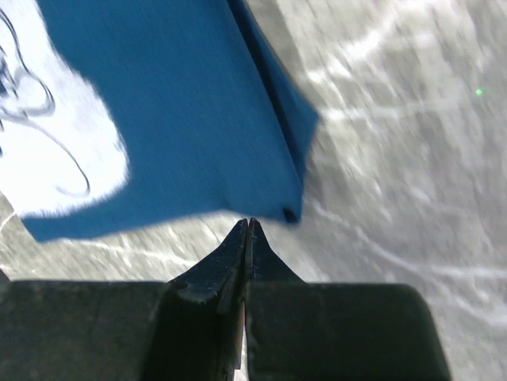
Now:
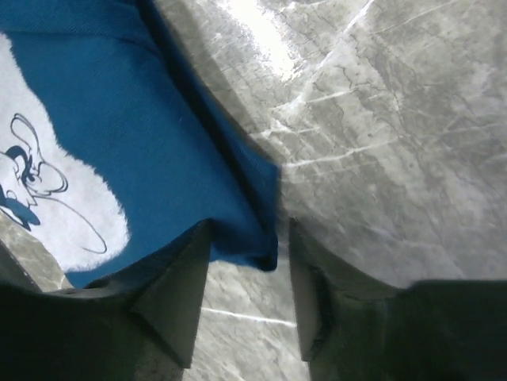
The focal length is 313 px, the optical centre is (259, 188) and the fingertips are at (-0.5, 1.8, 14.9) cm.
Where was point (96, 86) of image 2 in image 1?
out of view
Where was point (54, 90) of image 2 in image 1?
out of view
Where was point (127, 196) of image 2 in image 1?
[136, 127]
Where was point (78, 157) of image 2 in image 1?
[78, 70]
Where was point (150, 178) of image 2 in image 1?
[172, 108]
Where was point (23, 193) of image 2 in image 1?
out of view
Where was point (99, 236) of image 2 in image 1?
[83, 176]
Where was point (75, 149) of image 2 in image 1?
[76, 60]
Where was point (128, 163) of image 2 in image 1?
[146, 85]
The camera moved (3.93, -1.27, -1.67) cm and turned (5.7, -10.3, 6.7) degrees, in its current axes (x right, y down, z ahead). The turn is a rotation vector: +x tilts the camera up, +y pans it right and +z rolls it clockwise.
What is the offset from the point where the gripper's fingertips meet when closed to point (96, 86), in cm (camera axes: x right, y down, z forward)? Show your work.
In image 1: out of view, so can't triangulate
Depth ≈ 14.1 cm
Right of the camera ≈ -7.5 cm
Down from the camera ≈ -4.7 cm
Offset = (right, down, depth) − fingertips = (-7.5, -4.7, 14.1) − (-0.5, 1.8, 14.9) = (-7.0, -6.5, -0.8) cm
Would the fingertips close on that exact spot? no
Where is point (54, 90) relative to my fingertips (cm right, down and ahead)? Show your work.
In image 1: out of view, so can't triangulate
Depth ≈ 15.1 cm
Right of the camera ≈ -10.1 cm
Down from the camera ≈ -4.8 cm
Offset = (right, down, depth) − fingertips = (-10.1, -4.8, 15.1) − (-0.5, 1.8, 14.9) = (-9.6, -6.6, 0.2) cm
Would the fingertips close on that exact spot? no
